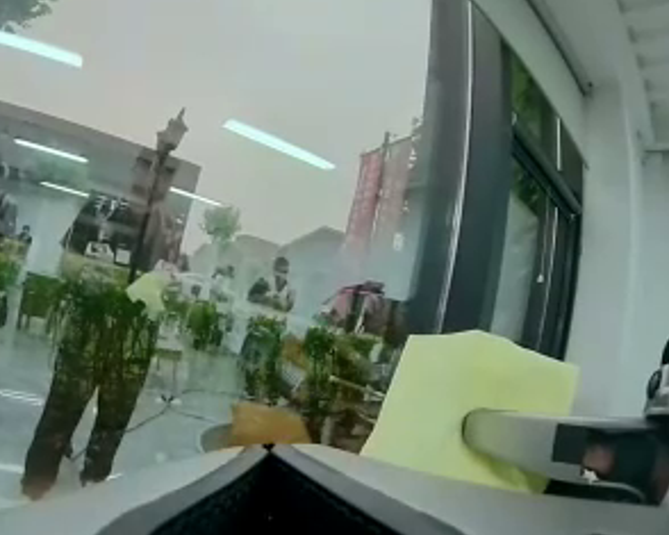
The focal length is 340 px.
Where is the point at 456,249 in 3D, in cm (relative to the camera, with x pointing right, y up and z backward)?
(35.7, 5.4, -101.3)

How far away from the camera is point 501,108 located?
3.376 feet

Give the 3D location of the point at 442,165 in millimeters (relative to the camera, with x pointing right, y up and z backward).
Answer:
(352, 327, -1096)

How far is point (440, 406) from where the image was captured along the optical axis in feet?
0.68

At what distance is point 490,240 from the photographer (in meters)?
0.96

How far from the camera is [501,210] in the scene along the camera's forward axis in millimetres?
986

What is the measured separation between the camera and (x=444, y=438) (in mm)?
202

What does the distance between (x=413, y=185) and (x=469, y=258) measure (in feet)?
0.96

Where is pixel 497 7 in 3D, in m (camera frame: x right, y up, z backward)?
(0.560, 0.829, -0.956)

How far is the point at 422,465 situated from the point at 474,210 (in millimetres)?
938

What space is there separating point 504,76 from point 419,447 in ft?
4.07

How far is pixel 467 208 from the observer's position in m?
1.02

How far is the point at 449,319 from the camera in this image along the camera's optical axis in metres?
0.97

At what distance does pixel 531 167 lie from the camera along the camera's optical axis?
1.23m

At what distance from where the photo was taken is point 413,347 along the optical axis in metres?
0.22
